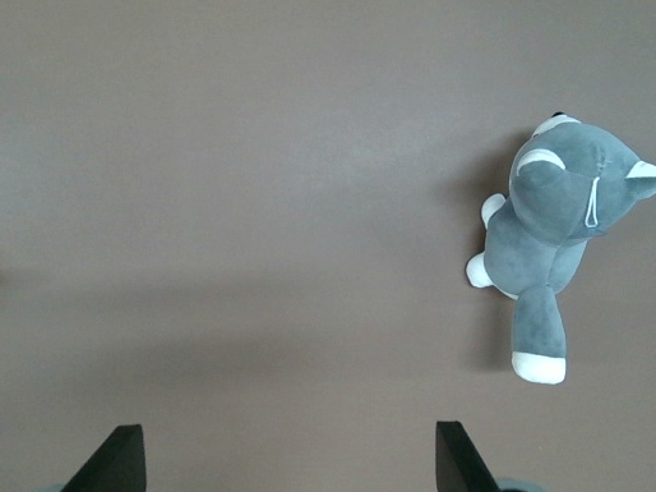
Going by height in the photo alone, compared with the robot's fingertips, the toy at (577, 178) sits higher.
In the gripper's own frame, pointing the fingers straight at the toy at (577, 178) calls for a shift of 24.2 centimeters right and 9.1 centimeters up.
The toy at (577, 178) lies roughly 38.7 centimeters from the fingertips.
